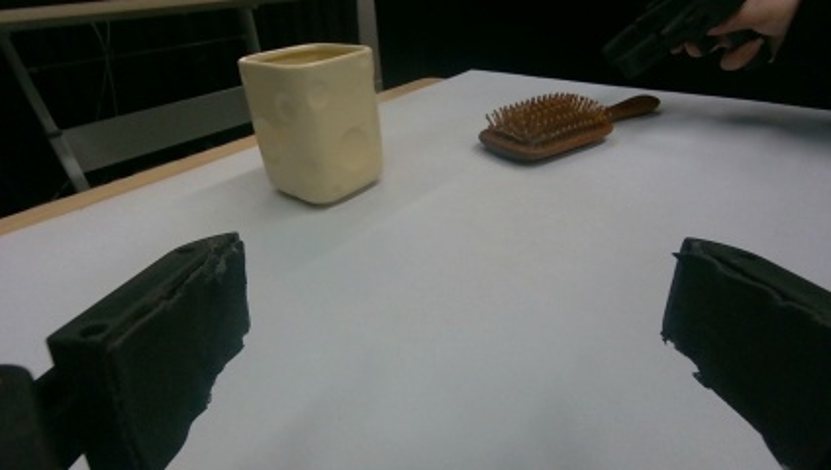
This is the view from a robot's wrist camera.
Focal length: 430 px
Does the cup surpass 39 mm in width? yep
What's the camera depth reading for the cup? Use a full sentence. The camera is separated from the cup by 289 mm.
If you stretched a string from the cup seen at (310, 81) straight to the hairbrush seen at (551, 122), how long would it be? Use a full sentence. The real-world distance between the cup seen at (310, 81) and the hairbrush seen at (551, 122) is approximately 234 mm.
